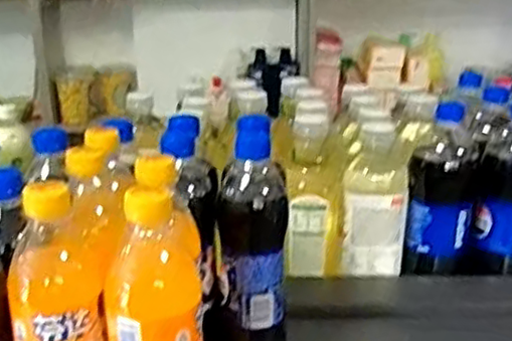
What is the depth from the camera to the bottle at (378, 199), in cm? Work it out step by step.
Opposite edges: (377, 120), (372, 277)
Actual size across the line of sight ≈ 18.8 cm
Size in pixels = √((377 − 372)² + (277 − 120)²) = 157 px
Focal length ≈ 670 px
Distance = focal length × actual size ÷ size in pixels = 670 × 18.8 ÷ 157 = 80.2 cm
